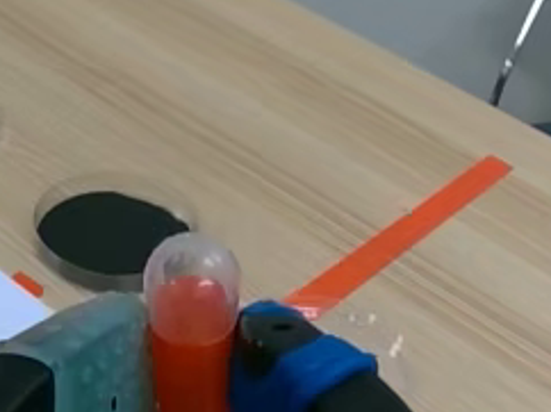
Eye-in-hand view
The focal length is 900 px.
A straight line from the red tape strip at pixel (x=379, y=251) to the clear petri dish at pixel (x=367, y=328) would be 2.6 inches long.
